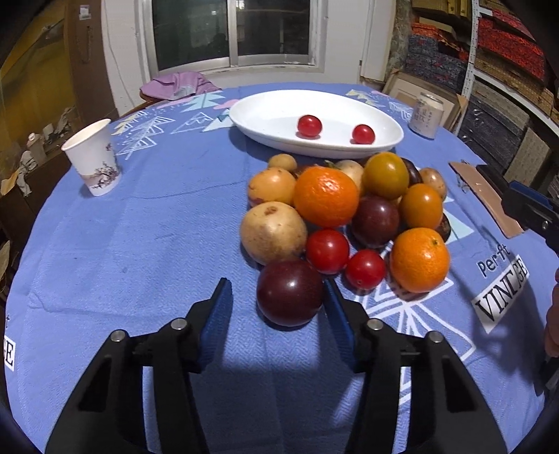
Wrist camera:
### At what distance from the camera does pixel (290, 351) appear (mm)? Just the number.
110

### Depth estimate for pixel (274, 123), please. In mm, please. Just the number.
301

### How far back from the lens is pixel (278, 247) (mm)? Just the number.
128

